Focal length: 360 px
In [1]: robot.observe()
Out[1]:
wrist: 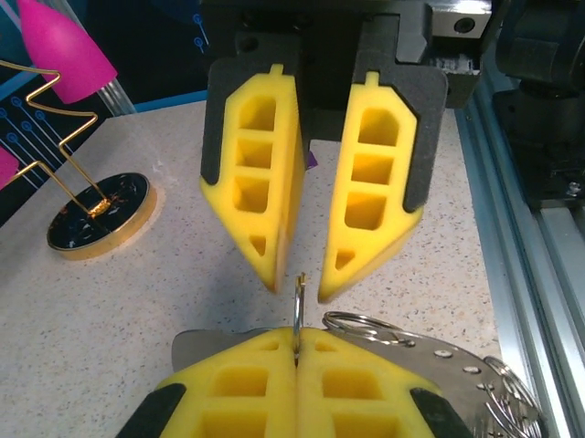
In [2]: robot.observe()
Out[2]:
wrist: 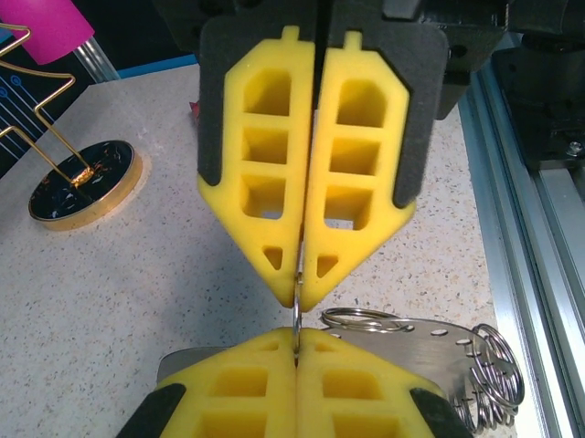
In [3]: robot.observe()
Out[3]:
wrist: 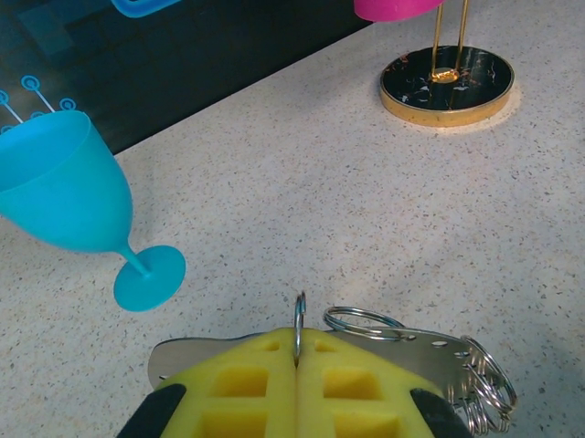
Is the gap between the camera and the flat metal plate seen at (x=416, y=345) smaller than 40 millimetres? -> nope
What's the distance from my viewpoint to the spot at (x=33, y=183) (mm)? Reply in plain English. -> Its depth is about 203 millimetres.
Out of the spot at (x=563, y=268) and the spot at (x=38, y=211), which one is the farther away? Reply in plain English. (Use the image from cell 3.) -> The farther one is the spot at (x=563, y=268).
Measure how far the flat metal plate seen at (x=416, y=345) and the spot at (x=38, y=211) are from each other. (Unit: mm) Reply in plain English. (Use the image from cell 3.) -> My estimate is 227 millimetres.
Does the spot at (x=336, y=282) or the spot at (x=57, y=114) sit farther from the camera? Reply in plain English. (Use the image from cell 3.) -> The spot at (x=336, y=282) is more distant.
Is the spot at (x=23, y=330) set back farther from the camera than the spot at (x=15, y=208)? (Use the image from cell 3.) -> yep
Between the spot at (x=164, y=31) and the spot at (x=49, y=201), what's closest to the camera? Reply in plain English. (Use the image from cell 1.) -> That would be the spot at (x=49, y=201).
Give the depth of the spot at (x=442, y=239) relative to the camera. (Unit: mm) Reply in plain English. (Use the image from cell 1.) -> Close to 328 millimetres.
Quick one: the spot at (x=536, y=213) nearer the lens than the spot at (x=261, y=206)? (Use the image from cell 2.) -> nope
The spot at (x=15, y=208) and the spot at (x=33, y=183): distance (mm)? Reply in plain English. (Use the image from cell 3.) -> Best guess: 23 millimetres.
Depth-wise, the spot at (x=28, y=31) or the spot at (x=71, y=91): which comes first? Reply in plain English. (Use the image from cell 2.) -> The spot at (x=28, y=31).
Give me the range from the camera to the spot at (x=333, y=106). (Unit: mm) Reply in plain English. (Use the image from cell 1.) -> About 142 millimetres from the camera.
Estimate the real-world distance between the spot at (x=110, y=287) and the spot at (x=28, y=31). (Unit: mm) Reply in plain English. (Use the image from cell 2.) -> Around 295 millimetres, point to point.
